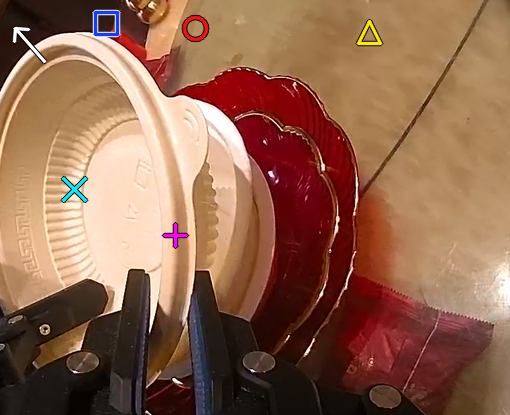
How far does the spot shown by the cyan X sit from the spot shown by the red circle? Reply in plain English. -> Straight line: 28.9 centimeters.
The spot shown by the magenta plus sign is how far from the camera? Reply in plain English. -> About 10.9 centimeters.
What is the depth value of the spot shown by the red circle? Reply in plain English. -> The spot shown by the red circle sits about 42.1 centimeters away.
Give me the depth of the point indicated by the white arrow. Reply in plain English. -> 99.1 centimeters.
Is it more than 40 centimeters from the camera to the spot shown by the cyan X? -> No
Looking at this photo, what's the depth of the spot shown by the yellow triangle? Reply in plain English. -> That's 28.7 centimeters.
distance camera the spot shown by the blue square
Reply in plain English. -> Estimated at 127.3 centimeters.
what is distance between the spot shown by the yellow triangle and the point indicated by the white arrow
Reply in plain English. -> ~112.7 centimeters
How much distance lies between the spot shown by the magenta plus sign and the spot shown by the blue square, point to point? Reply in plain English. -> Approximately 141.7 centimeters.
